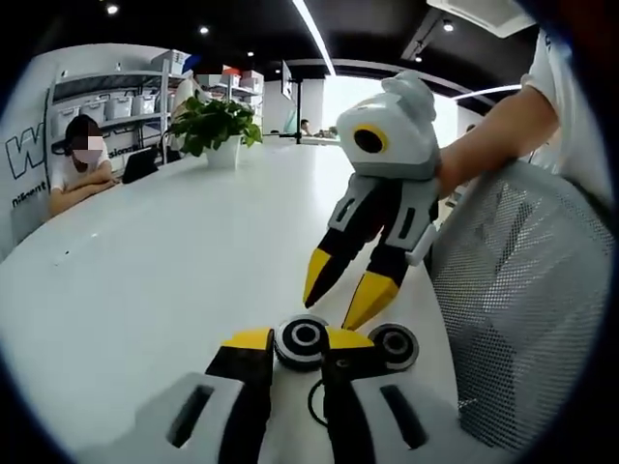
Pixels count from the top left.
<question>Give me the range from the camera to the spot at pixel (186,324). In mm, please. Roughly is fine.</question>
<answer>Approximately 145mm</answer>
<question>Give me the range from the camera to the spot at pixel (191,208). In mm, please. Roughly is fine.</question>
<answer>Approximately 371mm</answer>
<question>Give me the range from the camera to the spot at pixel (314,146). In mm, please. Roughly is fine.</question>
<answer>Approximately 1627mm</answer>
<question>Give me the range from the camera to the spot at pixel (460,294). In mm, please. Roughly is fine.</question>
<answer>Approximately 174mm</answer>
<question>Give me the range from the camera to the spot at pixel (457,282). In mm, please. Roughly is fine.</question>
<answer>Approximately 187mm</answer>
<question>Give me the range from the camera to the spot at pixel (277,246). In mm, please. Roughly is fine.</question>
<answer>Approximately 263mm</answer>
